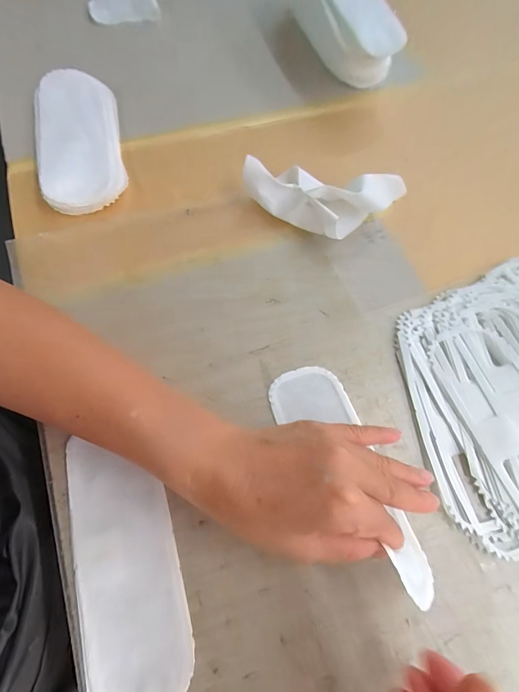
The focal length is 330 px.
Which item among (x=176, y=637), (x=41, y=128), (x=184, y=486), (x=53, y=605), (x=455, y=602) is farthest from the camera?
(x=41, y=128)

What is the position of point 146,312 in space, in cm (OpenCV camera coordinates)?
(-10.4, -3.1, 30.2)

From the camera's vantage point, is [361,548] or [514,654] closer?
[361,548]

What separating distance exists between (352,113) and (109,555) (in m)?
0.524

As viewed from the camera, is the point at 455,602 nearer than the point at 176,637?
No

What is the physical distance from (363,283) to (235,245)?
0.439 feet

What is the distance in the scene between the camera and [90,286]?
30.5 centimetres

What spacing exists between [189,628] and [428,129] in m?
0.599

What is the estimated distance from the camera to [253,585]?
23.9 centimetres

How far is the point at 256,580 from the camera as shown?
0.240 m

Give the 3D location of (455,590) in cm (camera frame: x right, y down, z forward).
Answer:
(14.5, 18.2, 24.4)

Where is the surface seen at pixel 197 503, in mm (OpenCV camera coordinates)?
(-37, 95, 198)

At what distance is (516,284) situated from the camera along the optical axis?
0.312 meters

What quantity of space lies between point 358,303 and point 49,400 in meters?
0.267

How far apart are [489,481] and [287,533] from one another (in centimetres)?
18.9

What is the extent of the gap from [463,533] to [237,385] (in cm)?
21.3

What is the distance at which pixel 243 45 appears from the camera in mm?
475

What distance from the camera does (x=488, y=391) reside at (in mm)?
282

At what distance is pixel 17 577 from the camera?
0.870ft

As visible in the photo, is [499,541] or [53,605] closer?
[499,541]

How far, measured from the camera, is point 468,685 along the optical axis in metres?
0.159

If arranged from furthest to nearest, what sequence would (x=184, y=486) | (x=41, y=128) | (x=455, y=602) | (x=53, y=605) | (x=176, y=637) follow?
(x=41, y=128) > (x=53, y=605) > (x=455, y=602) > (x=176, y=637) > (x=184, y=486)

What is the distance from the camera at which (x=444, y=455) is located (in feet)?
0.902
